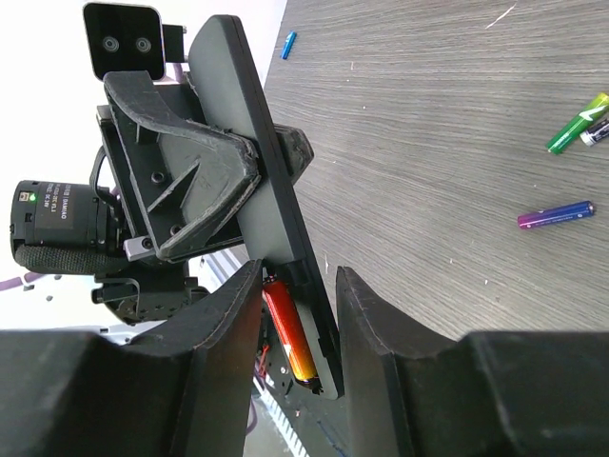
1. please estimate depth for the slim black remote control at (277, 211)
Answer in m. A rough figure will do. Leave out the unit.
0.13
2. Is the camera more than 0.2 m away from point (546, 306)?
Yes.
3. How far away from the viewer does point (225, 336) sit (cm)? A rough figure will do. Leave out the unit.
8
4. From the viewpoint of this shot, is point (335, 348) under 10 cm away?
No.
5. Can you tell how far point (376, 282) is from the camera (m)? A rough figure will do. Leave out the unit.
0.37
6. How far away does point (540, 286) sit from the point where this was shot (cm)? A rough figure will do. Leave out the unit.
25
